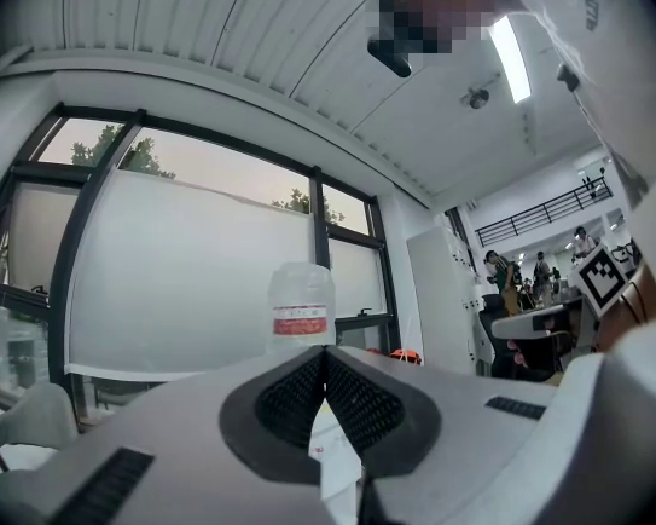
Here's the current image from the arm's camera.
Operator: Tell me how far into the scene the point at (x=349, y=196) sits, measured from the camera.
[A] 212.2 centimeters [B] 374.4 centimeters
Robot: [A]
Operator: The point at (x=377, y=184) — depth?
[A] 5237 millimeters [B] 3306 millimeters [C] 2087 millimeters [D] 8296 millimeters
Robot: [C]
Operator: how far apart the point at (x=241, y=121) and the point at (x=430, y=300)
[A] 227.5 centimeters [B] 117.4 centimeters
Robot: [A]
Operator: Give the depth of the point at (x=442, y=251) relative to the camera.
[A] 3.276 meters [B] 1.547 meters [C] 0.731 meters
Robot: [B]
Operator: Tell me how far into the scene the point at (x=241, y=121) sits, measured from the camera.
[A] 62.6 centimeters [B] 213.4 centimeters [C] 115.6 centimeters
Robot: [C]
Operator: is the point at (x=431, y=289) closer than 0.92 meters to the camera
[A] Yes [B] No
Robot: [B]
